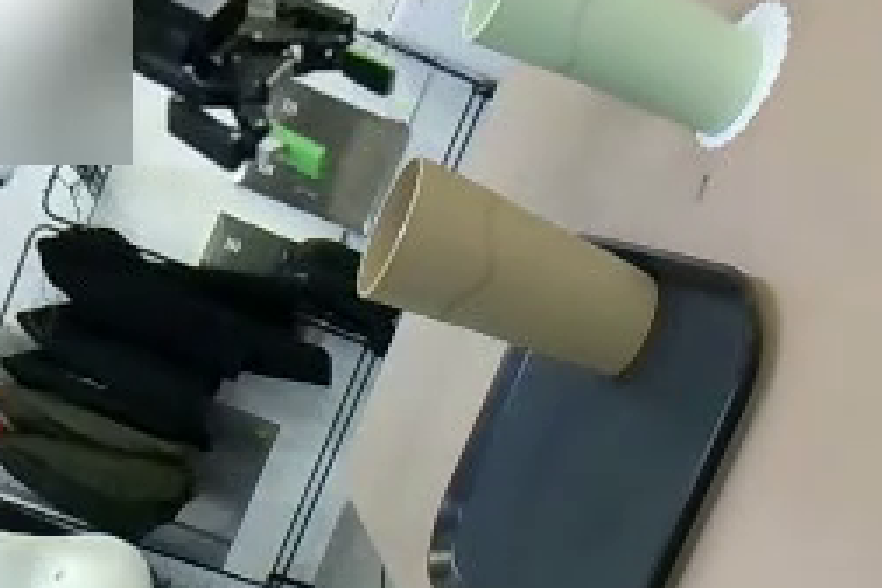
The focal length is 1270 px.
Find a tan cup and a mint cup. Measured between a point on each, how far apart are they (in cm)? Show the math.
Tan cup: at (460, 253), depth ≈ 65.5 cm
Mint cup: at (561, 5), depth ≈ 63.8 cm
Difference in the image plane ≈ 14.5 cm
Depth difference = 65.5 − 63.8 = 1.7 cm
Distance = √(difference in the image plane² + depth difference²) = √(14.5² + 1.7²) = 14.6 cm
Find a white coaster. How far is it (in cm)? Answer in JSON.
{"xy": [771, 22], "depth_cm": 67.7}
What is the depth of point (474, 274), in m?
0.66
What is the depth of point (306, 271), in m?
4.28
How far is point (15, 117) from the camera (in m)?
0.77
